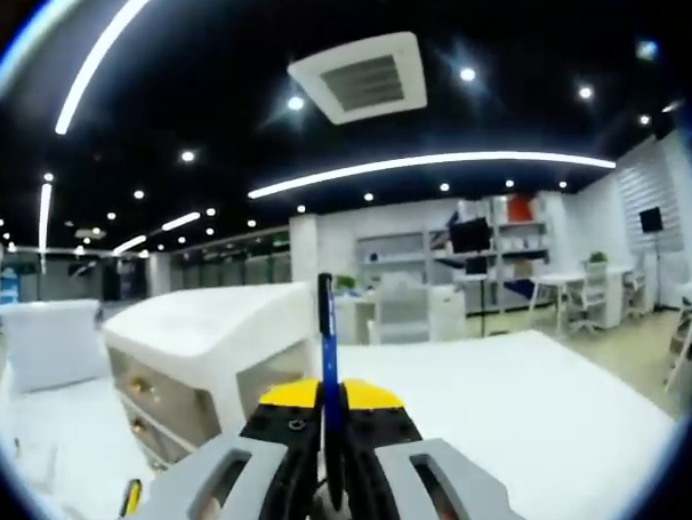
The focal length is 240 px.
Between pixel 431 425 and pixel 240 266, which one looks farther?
pixel 240 266

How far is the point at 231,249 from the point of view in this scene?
5140 millimetres

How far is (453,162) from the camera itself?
342.7 centimetres

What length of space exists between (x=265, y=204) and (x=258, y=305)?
5.080 m

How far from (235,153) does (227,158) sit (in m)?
0.173

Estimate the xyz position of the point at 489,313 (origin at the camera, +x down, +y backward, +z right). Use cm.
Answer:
(101.6, -403.9, 280.6)

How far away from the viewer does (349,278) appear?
3.155 metres

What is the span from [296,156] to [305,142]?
35.4 centimetres

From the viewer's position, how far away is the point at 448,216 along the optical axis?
476.1cm

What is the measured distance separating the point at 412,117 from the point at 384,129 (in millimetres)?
405

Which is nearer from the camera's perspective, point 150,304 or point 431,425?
point 150,304

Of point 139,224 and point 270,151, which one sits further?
point 139,224

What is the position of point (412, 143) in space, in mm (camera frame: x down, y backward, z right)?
(-1563, -2889, 903)

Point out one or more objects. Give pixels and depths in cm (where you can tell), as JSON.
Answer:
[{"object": "white desk", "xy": [513, 408], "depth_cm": 29.8}, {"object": "yellow-and-black pen", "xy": [128, 497]}]

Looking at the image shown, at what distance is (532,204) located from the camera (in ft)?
12.528

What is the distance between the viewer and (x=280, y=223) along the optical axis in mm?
5368

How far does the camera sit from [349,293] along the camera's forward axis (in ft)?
9.720

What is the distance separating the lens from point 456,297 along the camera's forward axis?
223.1cm
